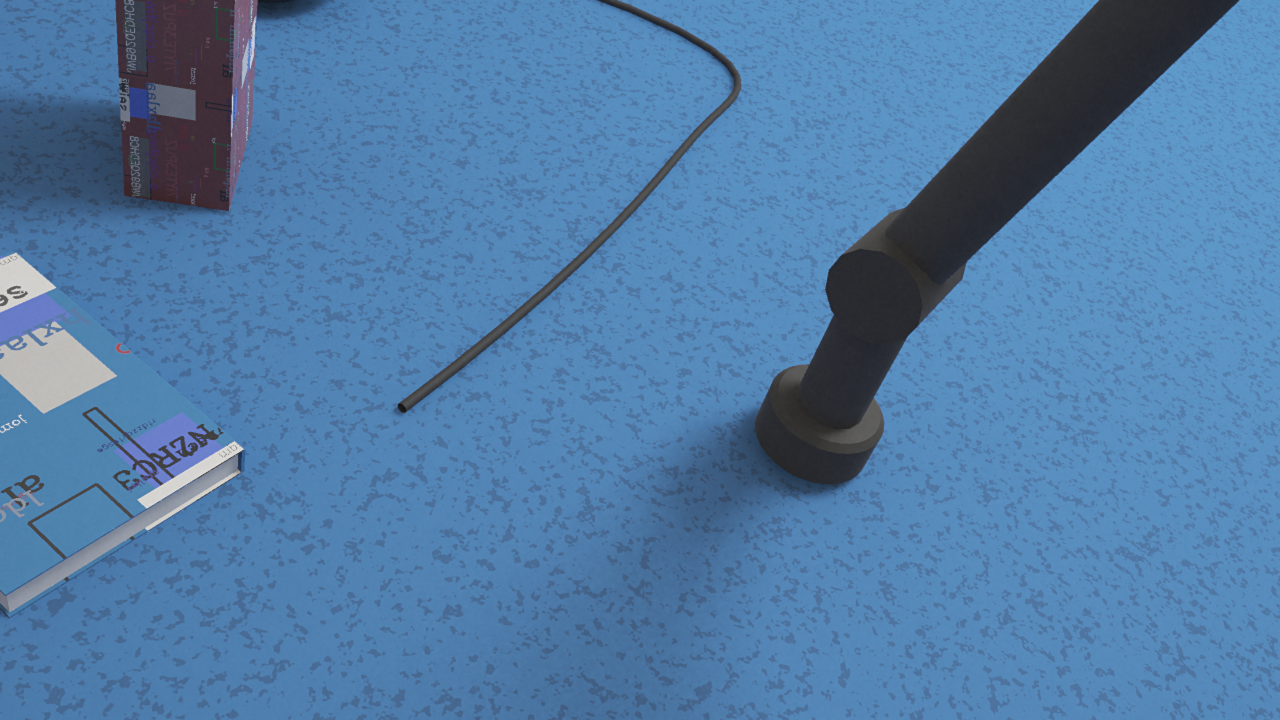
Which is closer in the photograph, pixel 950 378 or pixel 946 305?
pixel 950 378

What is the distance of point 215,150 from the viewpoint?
703 mm

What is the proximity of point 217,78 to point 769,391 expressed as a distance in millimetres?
356

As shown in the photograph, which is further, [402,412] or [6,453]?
[402,412]

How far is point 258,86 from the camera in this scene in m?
0.832

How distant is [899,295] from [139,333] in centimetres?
40.1

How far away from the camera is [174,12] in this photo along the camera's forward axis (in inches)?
25.22

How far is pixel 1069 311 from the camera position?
88.8 cm

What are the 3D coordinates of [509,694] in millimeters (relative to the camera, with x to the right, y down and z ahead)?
(-60, 153, 551)

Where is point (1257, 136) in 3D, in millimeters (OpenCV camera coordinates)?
(608, -220, 1189)

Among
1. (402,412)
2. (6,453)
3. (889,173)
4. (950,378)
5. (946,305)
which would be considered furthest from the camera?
(889,173)

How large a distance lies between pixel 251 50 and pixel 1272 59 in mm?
1128

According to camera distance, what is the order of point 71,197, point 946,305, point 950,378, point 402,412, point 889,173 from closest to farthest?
1. point 402,412
2. point 71,197
3. point 950,378
4. point 946,305
5. point 889,173

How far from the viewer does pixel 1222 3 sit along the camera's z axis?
1.548 feet

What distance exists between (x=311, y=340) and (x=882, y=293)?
1.031ft

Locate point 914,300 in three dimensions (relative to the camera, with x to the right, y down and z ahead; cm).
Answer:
(13.5, -2.9, 59.6)

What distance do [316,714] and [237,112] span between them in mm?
369

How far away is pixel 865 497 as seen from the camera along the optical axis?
2.291 ft

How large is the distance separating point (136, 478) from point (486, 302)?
0.241m

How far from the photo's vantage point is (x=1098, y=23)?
0.499m

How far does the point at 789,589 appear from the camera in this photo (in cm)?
63.6

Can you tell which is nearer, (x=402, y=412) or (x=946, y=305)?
(x=402, y=412)

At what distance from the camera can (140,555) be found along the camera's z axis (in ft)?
1.818
